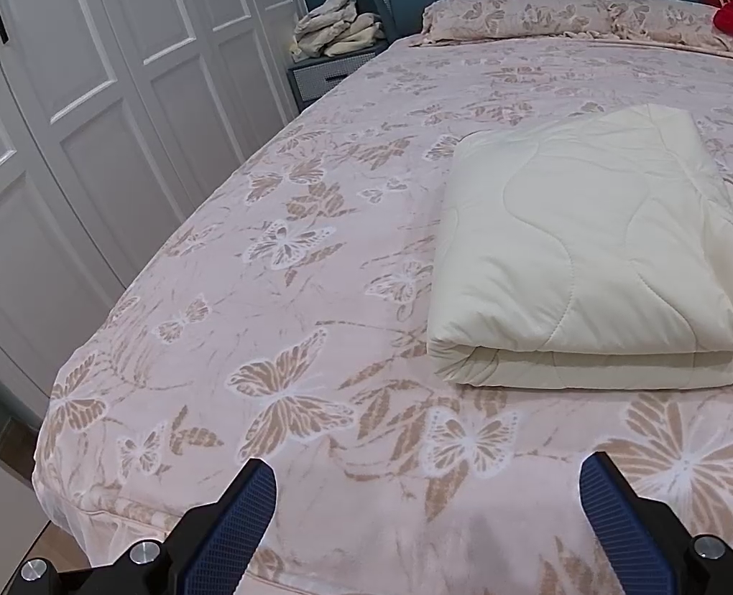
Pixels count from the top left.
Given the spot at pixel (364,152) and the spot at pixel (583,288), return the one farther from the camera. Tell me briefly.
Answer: The spot at pixel (364,152), I'd say.
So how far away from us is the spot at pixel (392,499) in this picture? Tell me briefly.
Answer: Depth: 265 millimeters.
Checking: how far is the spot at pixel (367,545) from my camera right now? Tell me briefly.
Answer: Looks like 247 millimeters.
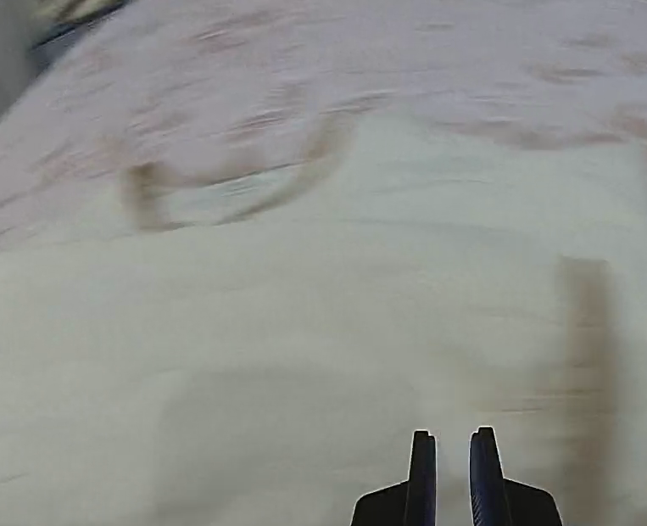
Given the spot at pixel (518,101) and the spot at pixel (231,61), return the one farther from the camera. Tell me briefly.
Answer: The spot at pixel (231,61), I'd say.
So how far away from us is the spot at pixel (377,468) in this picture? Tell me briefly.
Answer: Depth: 194 millimeters.
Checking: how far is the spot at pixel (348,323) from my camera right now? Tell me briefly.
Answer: Looks like 249 millimeters.
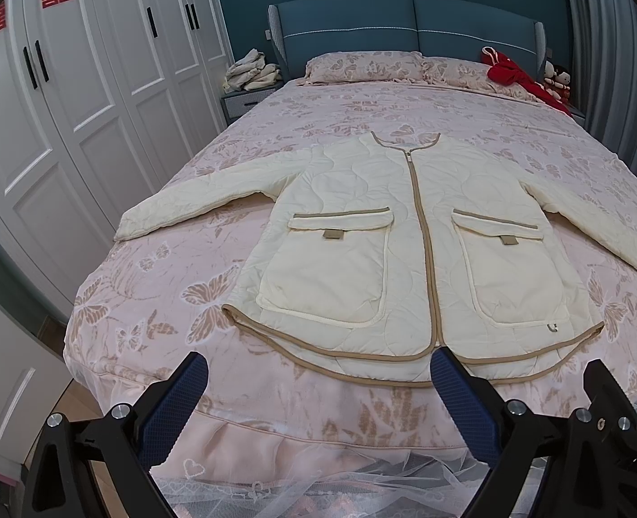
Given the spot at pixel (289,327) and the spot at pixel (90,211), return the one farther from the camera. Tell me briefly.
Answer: The spot at pixel (90,211), I'd say.
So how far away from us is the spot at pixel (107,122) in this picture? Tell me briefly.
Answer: Depth: 869 millimeters.
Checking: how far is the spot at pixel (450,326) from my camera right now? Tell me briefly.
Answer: Looks like 274 millimeters.
